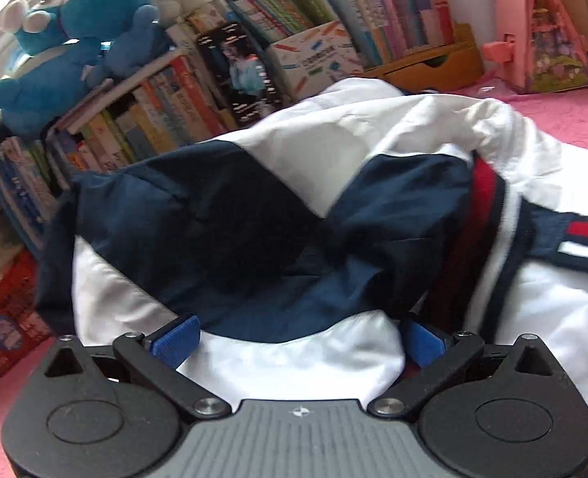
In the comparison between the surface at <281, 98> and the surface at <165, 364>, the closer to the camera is the surface at <165, 364>.
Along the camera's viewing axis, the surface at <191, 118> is 39.6 cm out.
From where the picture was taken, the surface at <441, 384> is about 6.4 cm away.
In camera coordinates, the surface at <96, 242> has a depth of 15.6 cm.
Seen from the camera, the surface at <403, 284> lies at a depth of 12.6 cm.
